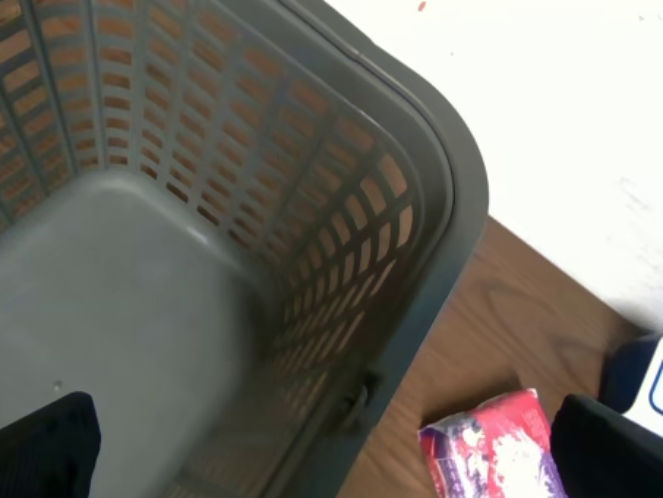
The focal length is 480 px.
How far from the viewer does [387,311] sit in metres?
0.23

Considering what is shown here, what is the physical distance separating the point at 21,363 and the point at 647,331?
73.3 cm

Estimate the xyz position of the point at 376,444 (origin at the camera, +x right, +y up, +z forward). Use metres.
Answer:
(0.044, -0.190, 0.461)

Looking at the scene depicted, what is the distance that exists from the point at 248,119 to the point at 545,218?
428mm

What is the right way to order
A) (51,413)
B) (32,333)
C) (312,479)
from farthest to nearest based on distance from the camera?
1. (32,333)
2. (312,479)
3. (51,413)

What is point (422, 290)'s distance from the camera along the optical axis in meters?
0.22

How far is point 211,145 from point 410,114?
179mm

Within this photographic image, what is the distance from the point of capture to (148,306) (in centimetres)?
42.3

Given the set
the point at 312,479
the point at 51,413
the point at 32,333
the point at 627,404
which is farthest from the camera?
the point at 627,404

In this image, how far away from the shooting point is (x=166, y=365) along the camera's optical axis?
1.348ft

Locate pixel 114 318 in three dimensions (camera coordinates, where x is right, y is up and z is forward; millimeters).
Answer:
(-189, -60, 408)

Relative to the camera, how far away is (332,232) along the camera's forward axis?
14.04 inches

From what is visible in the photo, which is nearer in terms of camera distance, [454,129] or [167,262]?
[454,129]

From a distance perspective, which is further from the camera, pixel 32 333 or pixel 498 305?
pixel 498 305

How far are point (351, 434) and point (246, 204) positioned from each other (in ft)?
0.85

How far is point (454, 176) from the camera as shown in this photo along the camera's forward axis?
0.25 meters

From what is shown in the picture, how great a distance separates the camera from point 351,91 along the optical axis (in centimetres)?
27.3

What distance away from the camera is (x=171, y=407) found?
15.75 inches

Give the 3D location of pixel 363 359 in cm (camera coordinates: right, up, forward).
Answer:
(1.4, -4.9, 21.2)

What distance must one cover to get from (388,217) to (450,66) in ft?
0.99

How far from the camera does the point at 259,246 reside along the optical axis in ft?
1.46

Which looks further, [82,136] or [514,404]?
[514,404]

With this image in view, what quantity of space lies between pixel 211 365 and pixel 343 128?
251 mm
